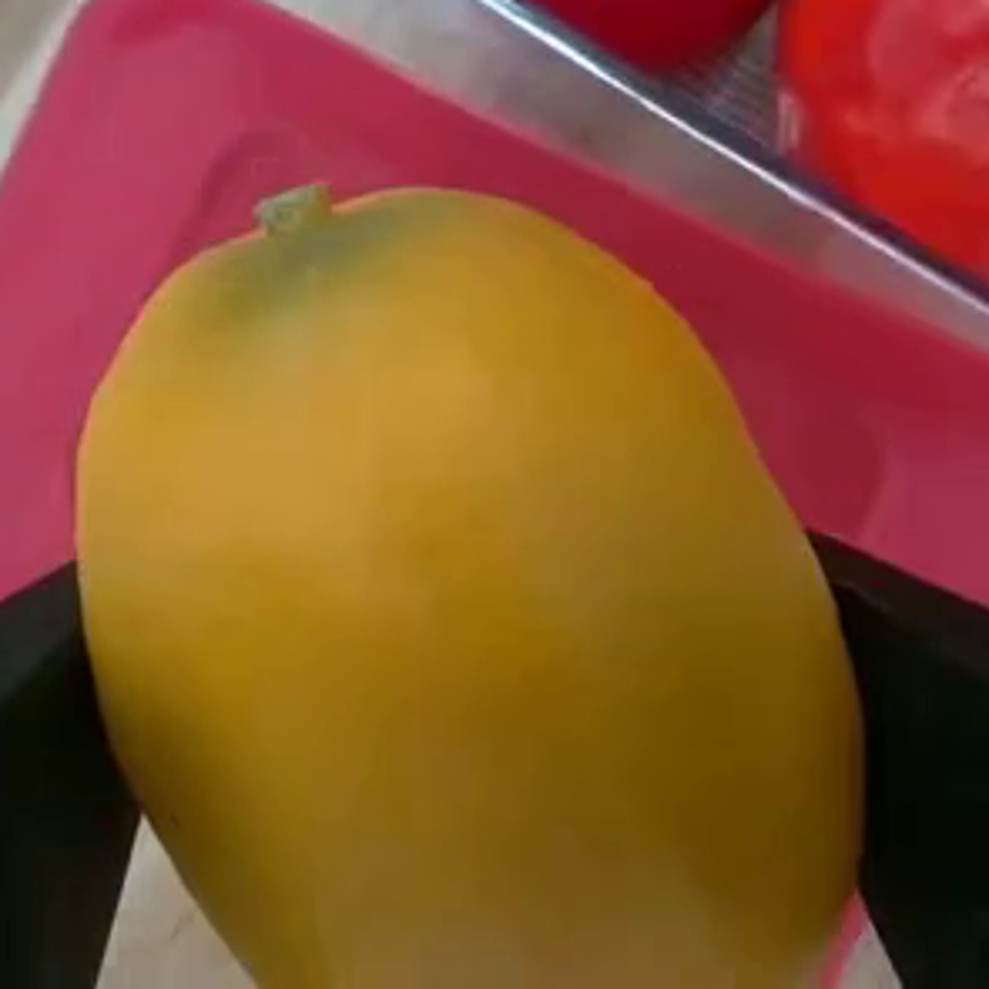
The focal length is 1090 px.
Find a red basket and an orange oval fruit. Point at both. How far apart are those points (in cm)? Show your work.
Red basket: at (62, 323), depth ≈ 22.8 cm
Orange oval fruit: at (460, 571), depth ≈ 6.8 cm
Offset in the image plane ≈ 7.5 cm
Depth offset = 22.8 − 6.8 = 16.0 cm
Straight-line distance = √(offset in the image plane² + depth offset²) = √(7.5² + 16.0²) = 17.7 cm
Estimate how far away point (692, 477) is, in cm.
7.5
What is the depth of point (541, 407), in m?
0.072
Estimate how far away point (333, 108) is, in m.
0.238
